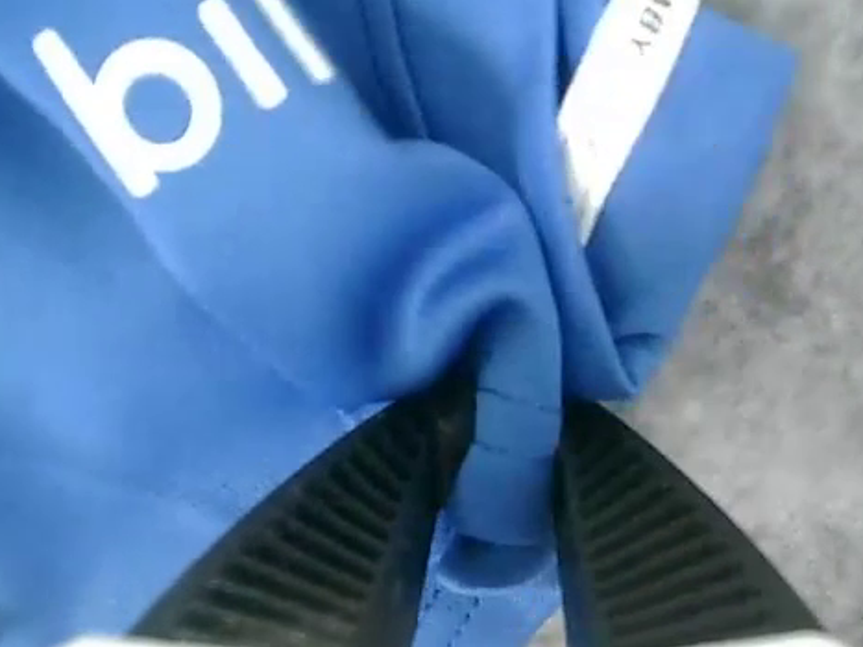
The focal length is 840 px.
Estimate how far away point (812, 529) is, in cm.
15.6
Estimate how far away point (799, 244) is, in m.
0.14
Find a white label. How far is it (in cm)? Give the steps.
Pixel: (618, 78)
Endpoints: (573, 76), (651, 114)
Size in the image = √((651 - 573)² + (114 - 76)²) = 87 px
True size ≈ 1.2 cm
Distance = focal length × true size / size in the image = 840 × 1.2 / 87 = 11.6 cm
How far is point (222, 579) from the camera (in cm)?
8.5
